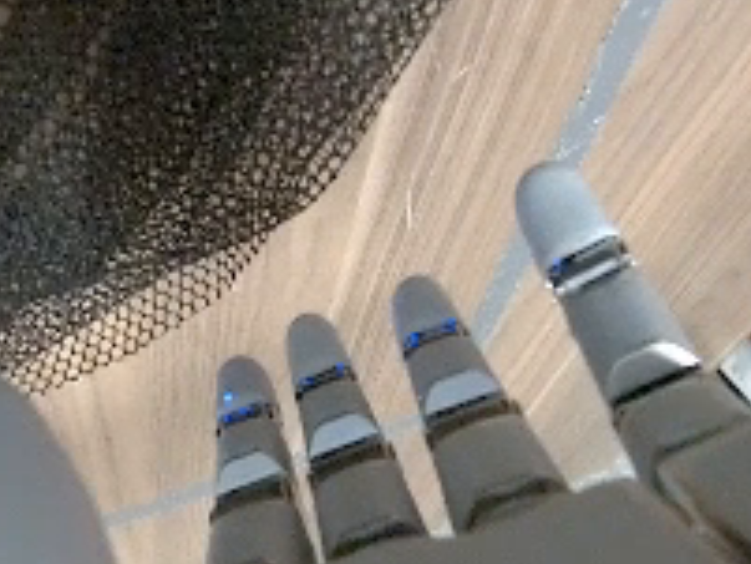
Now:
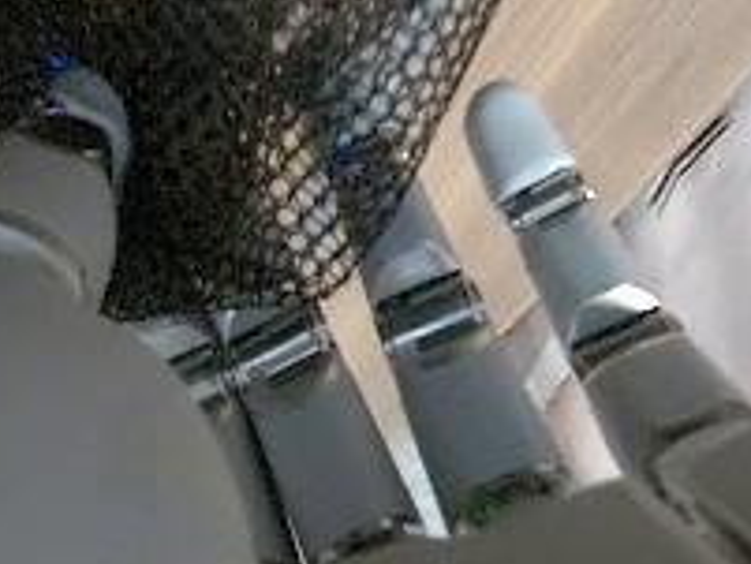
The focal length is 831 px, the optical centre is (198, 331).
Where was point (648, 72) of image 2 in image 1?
out of view
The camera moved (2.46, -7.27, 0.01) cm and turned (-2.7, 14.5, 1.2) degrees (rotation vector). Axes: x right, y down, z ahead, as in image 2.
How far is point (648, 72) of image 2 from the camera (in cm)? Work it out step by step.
In image 1: out of view, so can't triangulate
Estimated depth: about 33.4 cm
